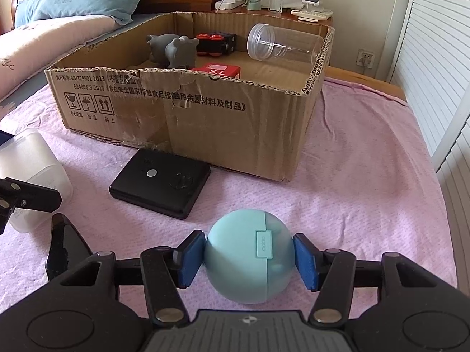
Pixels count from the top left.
1. need width of the light blue round case at (249, 247)
[inches]
1.7 inches.
2. What's the camera depth reading for the light blue round case at (249, 247)? [inches]
4.7 inches.
3. Estimate how far from the lens the cardboard box at (247, 124) is. [inches]
6.6 inches.
